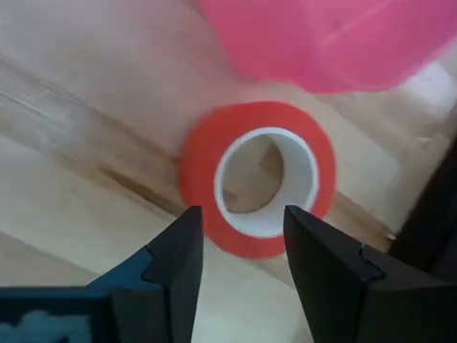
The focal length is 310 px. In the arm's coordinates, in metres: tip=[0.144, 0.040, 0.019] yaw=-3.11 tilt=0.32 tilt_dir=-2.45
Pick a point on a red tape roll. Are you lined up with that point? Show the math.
Red tape roll: pixel (257, 181)
Going straight down, the gripper lands at: (226, 199)
Gap right in the image: about 0.015 m
Gap up in the image: about 0.008 m
Image right, in the arm's axes = (cos(yaw), sin(yaw)) = (cos(-3.11), sin(-3.11)) = (-1.000, -0.032)
Image up, in the arm's axes = (-sin(yaw), cos(yaw)) = (0.032, -1.000)
Move = gap right * image right + gap up * image up = 0.015 * (-1.000, -0.032) + 0.008 * (0.032, -1.000) = (-0.015, -0.008) m
Target = tip + move = (0.144, 0.040) + (-0.015, -0.008) = (0.129, 0.032) m
Length of the move = sqrt((-0.015)^2 + (-0.008)^2) = 0.017 m
Lined up (within 0.02 m)? 0.017 < 0.02, so yes
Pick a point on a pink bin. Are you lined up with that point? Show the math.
Pink bin: pixel (347, 38)
Going straight down, the gripper lands at: (226, 199)
Gap right in the image: about 0.059 m
Gap up in the image: about 0.073 m
Image right, in the arm's axes = (cos(yaw), sin(yaw)) = (cos(-3.11), sin(-3.11)) = (-1.000, -0.032)
Image up, in the arm's axes = (-sin(yaw), cos(yaw)) = (0.032, -1.000)
Move = gap right * image right + gap up * image up = 0.059 * (-1.000, -0.032) + 0.073 * (0.032, -1.000) = (-0.057, -0.075) m
Target = tip + move = (0.144, 0.040) + (-0.057, -0.075) = (0.087, -0.035) m
Length of the move = sqrt((-0.057)^2 + (-0.075)^2) = 0.094 m
Lined up (within 0.02 m)? 0.094 >= 0.02, so no
